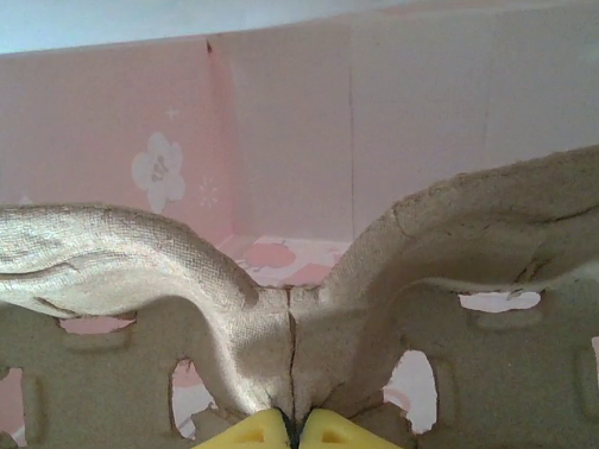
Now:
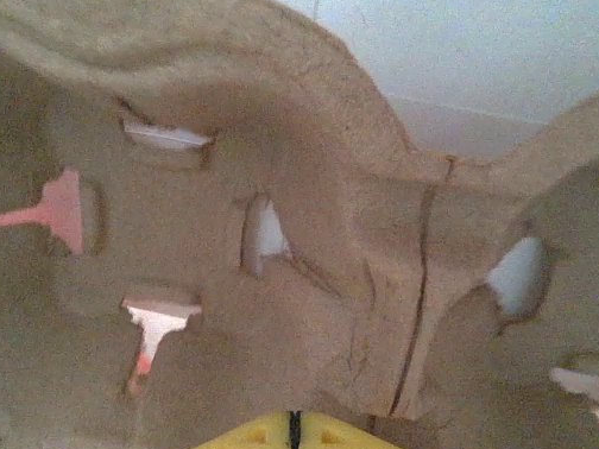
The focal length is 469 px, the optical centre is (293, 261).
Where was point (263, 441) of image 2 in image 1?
on the gripper
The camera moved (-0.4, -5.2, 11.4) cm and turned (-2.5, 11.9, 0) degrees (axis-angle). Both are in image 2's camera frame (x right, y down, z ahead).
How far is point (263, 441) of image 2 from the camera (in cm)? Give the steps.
Same point in image 1: it moves with the camera, so can't triangulate
Estimated depth ≈ 7.9 cm
